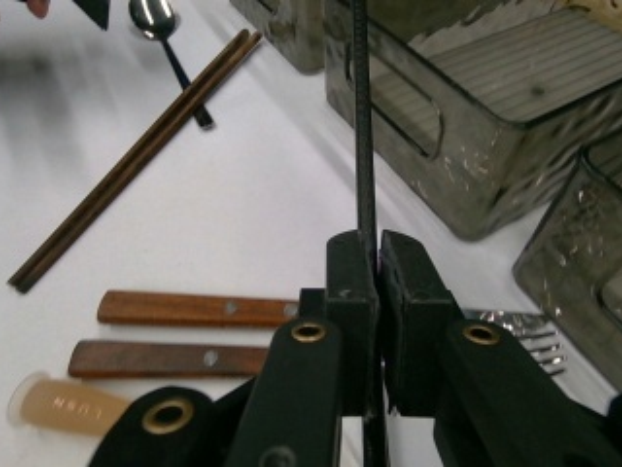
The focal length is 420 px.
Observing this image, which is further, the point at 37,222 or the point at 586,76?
the point at 586,76

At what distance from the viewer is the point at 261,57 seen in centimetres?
33.2

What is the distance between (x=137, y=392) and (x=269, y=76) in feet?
0.761

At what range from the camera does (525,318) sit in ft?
0.605

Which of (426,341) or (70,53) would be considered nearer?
(426,341)

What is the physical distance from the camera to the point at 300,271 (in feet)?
0.688

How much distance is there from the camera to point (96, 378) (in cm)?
18.1

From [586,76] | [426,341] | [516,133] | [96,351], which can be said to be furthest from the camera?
[586,76]

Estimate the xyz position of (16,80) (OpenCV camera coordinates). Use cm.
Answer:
(-22.8, -11.9, 33.5)

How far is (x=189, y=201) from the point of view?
0.244 metres

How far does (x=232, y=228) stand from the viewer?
23.0cm

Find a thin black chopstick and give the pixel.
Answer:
[360, 117]

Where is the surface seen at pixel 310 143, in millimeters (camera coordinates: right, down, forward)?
(0, -57, 267)

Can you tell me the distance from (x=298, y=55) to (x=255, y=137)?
0.077 meters

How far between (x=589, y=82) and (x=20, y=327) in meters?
0.374

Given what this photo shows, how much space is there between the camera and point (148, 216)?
240 mm

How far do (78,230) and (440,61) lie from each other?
26.9 centimetres

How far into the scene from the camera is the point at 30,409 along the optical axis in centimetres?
16.5
